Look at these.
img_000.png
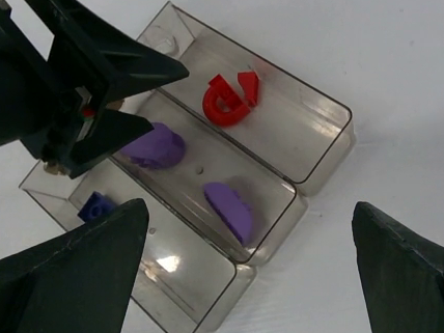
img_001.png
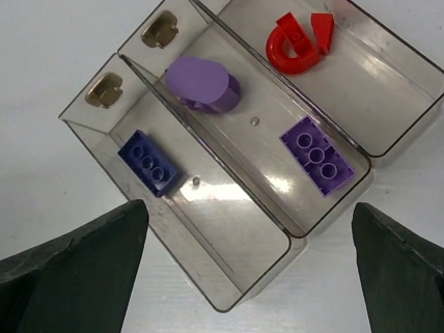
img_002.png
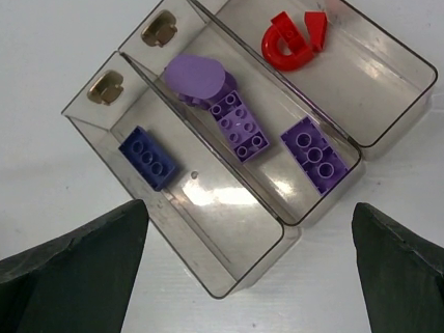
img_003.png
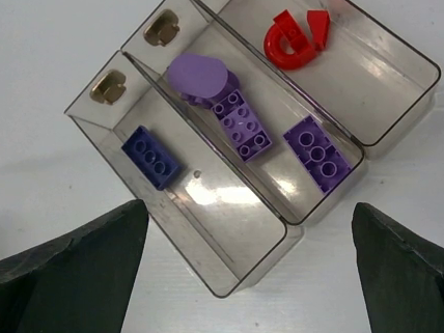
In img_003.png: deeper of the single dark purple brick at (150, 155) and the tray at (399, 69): single dark purple brick
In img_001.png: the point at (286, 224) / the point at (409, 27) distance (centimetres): 20
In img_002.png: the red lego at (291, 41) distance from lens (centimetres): 36
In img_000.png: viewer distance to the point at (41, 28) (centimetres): 56
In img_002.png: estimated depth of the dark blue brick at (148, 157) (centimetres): 41
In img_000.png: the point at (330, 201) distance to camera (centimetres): 37
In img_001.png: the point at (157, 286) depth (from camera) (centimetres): 39
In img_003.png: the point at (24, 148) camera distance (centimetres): 49
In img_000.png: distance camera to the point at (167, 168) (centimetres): 44
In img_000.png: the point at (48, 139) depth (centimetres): 28
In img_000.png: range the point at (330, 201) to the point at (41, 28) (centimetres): 44
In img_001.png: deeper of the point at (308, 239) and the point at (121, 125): point at (121, 125)
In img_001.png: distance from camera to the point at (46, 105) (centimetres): 47
